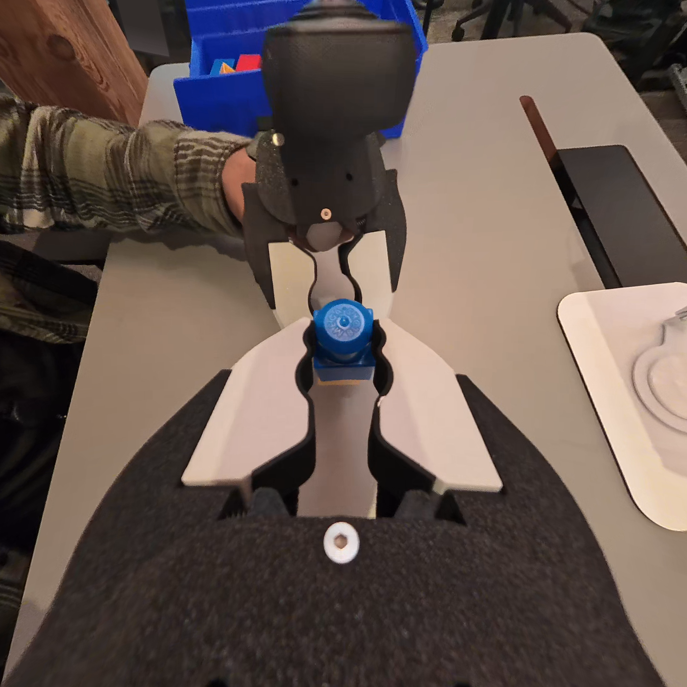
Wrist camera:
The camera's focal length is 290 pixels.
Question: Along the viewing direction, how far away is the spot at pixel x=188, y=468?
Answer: That's 2.5in.

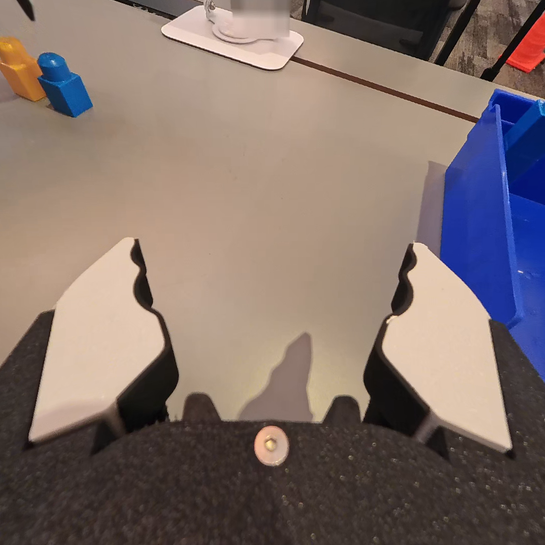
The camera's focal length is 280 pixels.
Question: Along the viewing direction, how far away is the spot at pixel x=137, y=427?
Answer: That's 2.7in.

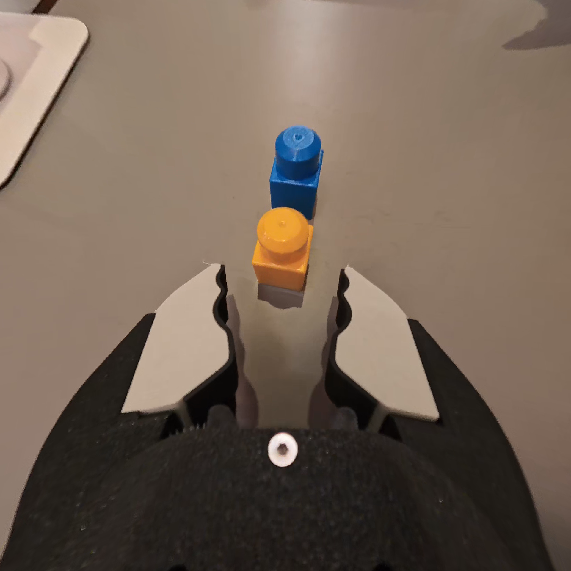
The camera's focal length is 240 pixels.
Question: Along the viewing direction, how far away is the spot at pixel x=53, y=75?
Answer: That's 8.9in.

